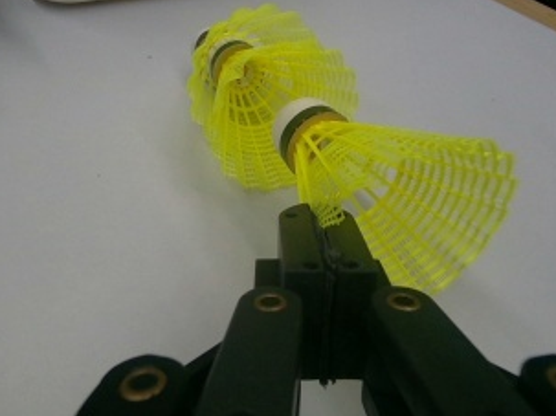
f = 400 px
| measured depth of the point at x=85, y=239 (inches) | 6.1 |
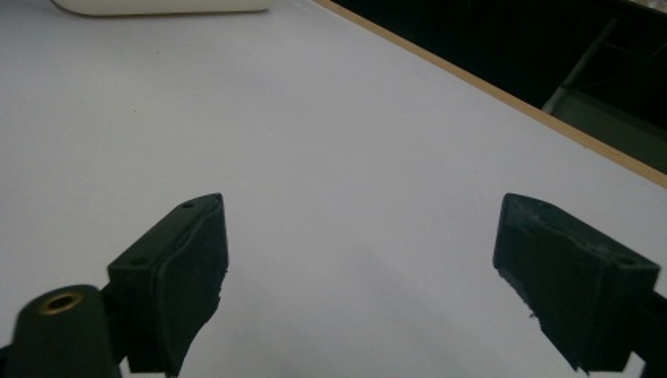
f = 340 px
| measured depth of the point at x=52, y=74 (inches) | 9.8 |
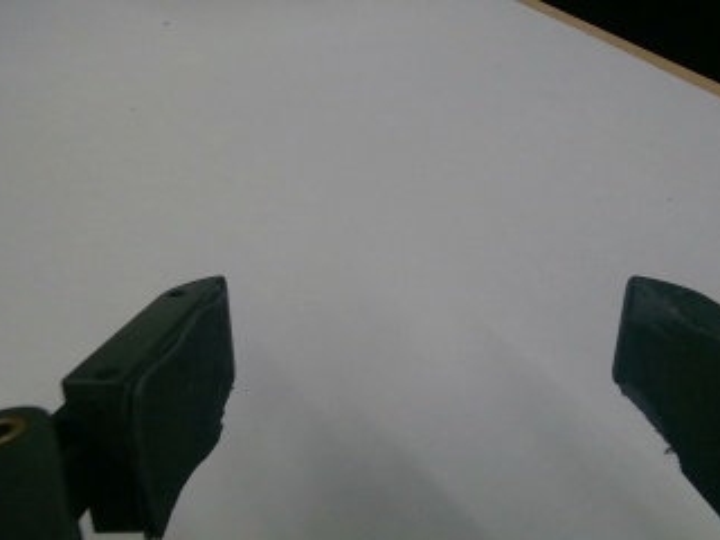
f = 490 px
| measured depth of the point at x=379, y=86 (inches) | 10.9 |
